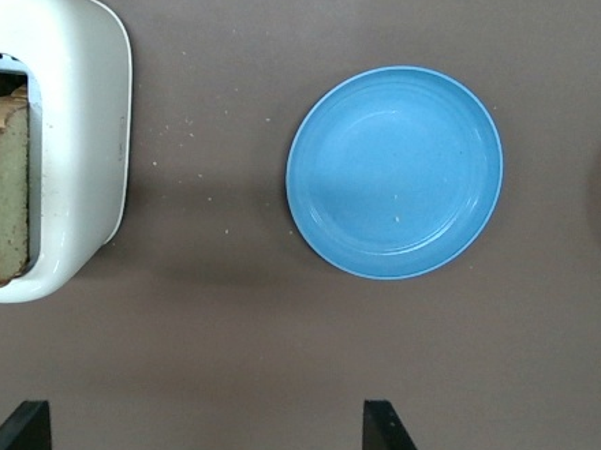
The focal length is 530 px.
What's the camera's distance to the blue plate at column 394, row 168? Around 49.9 cm.
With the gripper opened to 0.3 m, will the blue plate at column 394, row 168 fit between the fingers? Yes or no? Yes.
